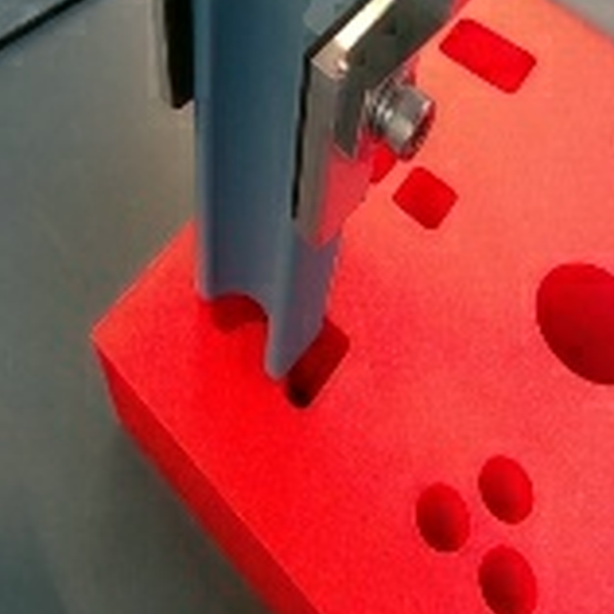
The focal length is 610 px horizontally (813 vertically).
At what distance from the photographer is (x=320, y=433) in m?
0.19

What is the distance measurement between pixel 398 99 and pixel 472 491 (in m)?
0.10

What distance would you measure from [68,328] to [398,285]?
14.1 centimetres

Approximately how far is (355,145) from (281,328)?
0.07 m

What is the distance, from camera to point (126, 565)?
0.707 feet

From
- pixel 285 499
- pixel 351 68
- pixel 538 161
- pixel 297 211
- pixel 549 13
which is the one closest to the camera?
pixel 351 68

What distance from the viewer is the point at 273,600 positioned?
7.87 inches

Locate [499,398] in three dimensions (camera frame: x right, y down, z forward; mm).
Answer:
(58, 21, 196)

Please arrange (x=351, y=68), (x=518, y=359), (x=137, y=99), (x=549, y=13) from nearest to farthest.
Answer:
(x=351, y=68) < (x=518, y=359) < (x=549, y=13) < (x=137, y=99)

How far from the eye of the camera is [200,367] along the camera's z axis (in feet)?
0.64

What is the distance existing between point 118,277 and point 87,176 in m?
0.05

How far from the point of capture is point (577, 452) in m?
0.19

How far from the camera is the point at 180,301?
0.671 feet

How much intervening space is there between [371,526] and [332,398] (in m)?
0.03

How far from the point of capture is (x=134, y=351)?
7.69 inches

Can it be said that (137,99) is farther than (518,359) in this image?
Yes

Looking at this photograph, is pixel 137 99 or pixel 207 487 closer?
pixel 207 487

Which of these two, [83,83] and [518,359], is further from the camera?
[83,83]

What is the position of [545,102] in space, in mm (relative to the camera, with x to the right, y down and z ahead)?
(95, -62, 252)

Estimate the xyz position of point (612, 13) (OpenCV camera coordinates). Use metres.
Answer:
(0.032, -0.023, 0.066)

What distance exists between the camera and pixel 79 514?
22.2cm

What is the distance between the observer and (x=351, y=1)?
12.1cm

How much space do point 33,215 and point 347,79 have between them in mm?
219
